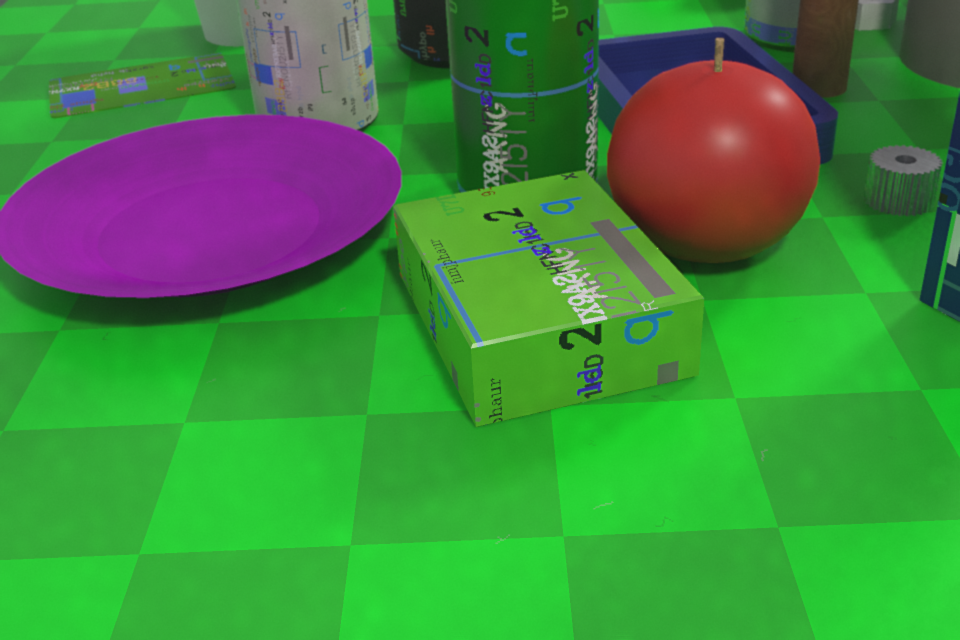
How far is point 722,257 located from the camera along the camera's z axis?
1.174 feet

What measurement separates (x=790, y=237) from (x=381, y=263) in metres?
0.142

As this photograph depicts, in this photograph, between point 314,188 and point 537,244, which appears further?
point 314,188

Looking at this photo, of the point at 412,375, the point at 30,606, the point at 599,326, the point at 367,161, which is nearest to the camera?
the point at 30,606

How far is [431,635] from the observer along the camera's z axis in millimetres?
247

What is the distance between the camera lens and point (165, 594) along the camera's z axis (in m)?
0.261

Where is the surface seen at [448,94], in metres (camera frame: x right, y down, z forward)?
(-0.015, -0.104, 0.516)

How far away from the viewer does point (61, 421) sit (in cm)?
31.9

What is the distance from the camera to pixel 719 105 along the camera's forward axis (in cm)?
33.9

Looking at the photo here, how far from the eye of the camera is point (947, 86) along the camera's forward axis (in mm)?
495

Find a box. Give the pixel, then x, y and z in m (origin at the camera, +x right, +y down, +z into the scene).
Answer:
(545, 296), at (0.018, -0.007, 0.311)

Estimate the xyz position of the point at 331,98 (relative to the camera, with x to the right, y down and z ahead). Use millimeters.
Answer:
(-61, -91, 460)

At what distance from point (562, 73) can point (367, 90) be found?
0.401 ft

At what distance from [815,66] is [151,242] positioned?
0.288 m

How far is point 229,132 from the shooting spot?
0.454 meters

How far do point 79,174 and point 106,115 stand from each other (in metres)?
0.098

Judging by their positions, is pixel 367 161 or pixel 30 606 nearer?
pixel 30 606

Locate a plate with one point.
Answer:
(198, 206)

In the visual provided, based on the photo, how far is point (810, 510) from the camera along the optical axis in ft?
0.898
